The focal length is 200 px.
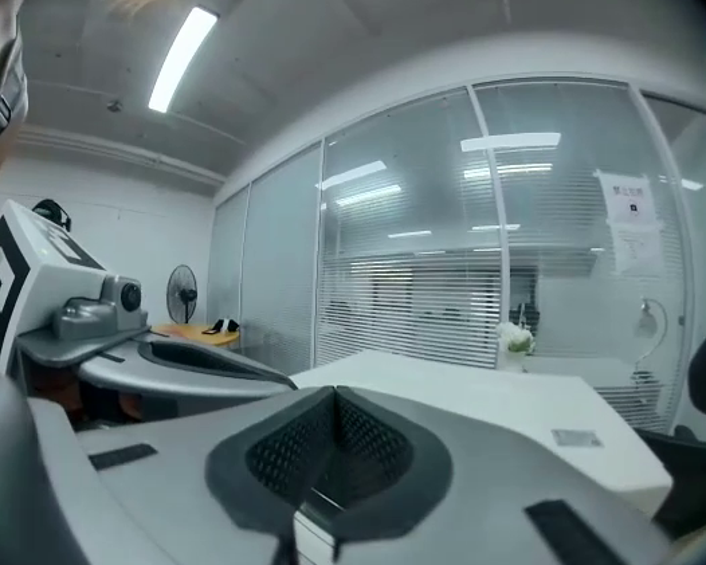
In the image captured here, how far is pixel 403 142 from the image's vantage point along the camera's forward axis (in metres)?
1.079

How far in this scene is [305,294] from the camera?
4.681 feet

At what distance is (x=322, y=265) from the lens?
135.7 centimetres

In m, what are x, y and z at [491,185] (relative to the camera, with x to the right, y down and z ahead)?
(0.655, -0.455, 0.810)

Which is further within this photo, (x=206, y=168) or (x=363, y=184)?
(x=206, y=168)

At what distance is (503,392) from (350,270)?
41.84 inches

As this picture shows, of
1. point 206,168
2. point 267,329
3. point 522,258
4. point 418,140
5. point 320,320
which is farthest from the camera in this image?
point 206,168

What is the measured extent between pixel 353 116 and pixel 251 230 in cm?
144.3

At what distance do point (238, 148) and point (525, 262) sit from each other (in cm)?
357.2

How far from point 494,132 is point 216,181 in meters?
3.470

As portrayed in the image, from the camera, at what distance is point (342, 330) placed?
1.230 meters

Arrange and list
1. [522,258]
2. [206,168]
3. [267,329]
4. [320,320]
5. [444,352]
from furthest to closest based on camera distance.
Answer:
[206,168], [267,329], [320,320], [444,352], [522,258]

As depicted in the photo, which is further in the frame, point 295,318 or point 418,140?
point 295,318

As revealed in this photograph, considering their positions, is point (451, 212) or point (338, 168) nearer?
point (451, 212)

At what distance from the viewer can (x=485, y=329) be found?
0.809 m

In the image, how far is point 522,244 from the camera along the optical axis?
0.737 metres

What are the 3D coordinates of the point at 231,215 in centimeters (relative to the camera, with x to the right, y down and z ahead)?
(-155.4, -88.3, 229.3)

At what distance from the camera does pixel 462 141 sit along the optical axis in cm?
88.6

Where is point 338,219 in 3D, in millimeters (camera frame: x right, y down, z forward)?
(-91, -419, 1307)

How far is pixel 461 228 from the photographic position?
0.897m

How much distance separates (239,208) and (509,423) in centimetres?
275.4

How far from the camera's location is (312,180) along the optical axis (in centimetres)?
149.2

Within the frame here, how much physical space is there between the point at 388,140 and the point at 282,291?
4.395 feet
